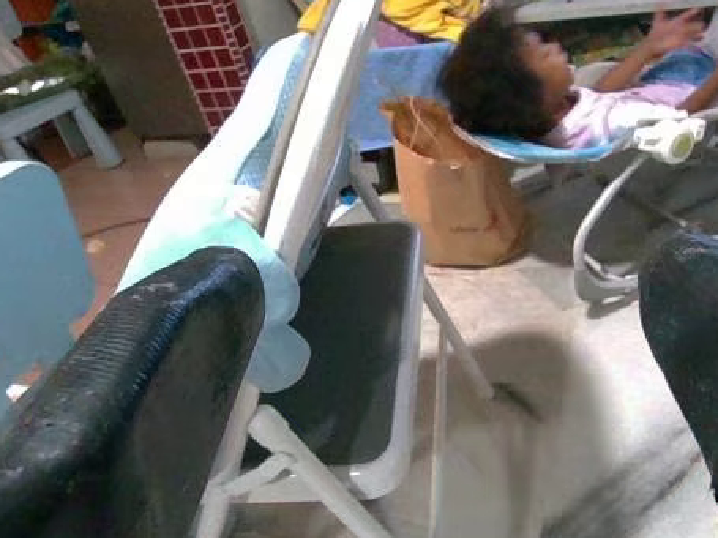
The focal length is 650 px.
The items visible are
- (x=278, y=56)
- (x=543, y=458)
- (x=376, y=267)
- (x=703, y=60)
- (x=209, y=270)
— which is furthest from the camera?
(x=703, y=60)

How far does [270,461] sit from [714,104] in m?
1.020

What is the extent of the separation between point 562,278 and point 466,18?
0.573m

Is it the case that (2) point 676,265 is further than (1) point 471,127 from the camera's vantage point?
No

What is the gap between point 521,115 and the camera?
100.2 cm

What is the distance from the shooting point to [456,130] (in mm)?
1097

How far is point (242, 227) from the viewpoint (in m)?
0.372

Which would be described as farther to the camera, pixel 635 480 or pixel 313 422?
pixel 635 480

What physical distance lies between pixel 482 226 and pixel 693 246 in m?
1.142

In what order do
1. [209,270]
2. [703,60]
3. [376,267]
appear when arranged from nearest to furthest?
[209,270]
[376,267]
[703,60]

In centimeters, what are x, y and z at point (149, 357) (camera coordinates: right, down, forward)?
(-2.2, 0.9, 6.9)

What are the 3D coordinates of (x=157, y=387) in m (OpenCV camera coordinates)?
(-0.021, 0.012, 0.069)

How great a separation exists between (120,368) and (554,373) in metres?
1.042

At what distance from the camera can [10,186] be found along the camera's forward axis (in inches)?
24.91

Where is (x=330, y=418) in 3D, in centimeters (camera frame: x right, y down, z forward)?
(-2.4, 13.4, 58.4)

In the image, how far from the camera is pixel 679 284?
0.087 meters

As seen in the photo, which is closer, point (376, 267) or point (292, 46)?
point (292, 46)

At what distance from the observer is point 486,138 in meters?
1.041

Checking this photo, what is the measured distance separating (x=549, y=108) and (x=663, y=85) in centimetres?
33.5

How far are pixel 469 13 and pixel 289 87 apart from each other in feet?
2.967

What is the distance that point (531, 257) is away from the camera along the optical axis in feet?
4.181

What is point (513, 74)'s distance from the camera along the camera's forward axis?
0.976 m

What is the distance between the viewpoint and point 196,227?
1.296ft
